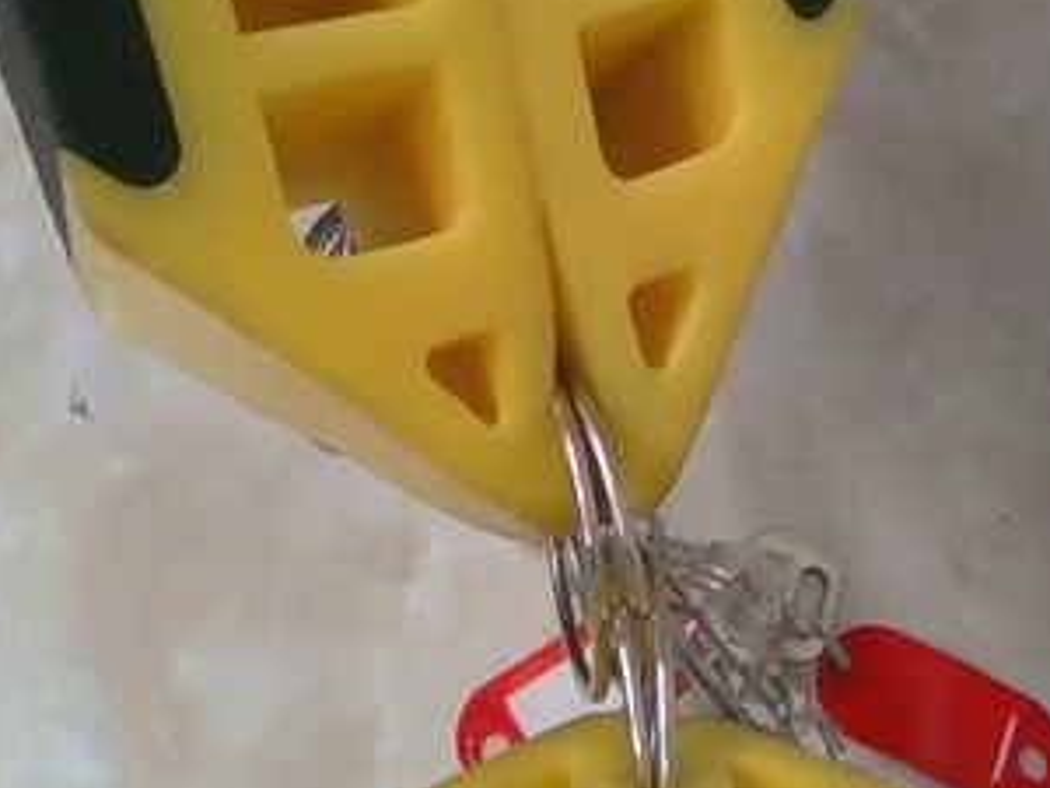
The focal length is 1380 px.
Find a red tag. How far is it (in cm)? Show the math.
Position in the image: (908, 702)
Endpoints: (920, 769), (971, 665)
Size in pixels = sqrt((971 - 920)^2 + (769 - 665)^2) = 116 px
Real size: about 2.2 cm
Depth = focal length * real size / size in pixels = 1380 * 2.2 / 116 = 26.2 cm
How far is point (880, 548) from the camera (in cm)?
27.3
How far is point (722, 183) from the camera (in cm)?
8.8
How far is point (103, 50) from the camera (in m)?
0.07
